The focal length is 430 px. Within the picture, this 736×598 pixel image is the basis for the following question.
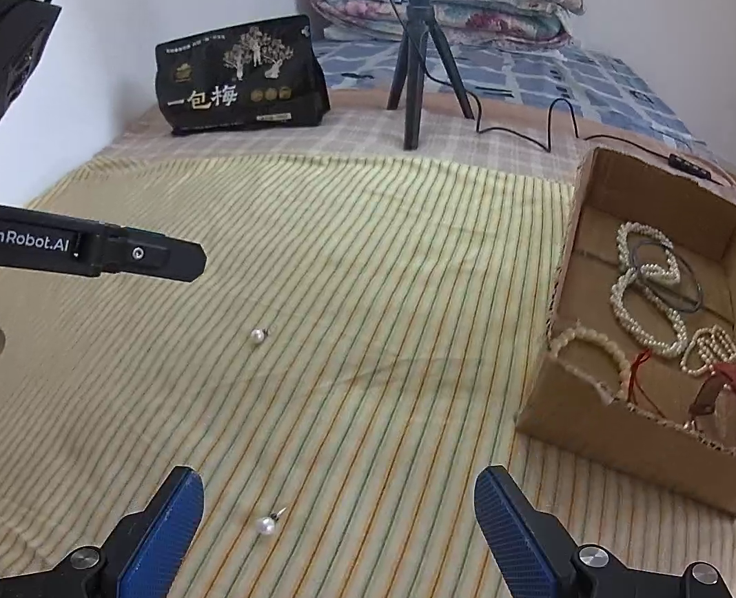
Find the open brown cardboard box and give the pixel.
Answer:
(568, 286)

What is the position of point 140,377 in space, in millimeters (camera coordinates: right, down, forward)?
(-146, 47, 243)

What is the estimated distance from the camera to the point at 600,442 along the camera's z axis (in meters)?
0.17

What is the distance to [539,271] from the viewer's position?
0.29 meters

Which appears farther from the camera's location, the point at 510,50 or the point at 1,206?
the point at 510,50

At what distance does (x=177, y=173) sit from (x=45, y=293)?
20.4cm

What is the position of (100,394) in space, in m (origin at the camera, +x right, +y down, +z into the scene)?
(-0.176, 0.058, 0.234)

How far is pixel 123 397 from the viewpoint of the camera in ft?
0.76

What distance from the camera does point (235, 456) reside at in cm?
20.3

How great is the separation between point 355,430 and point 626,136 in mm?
581

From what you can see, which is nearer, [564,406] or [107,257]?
[107,257]

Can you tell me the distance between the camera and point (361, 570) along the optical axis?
0.525ft

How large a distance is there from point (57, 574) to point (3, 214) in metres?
0.10

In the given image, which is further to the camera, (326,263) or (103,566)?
(326,263)

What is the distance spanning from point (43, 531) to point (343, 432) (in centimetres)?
19.1

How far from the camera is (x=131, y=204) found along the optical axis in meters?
0.40

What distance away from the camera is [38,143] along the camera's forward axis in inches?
17.60

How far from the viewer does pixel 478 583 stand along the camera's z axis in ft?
0.50
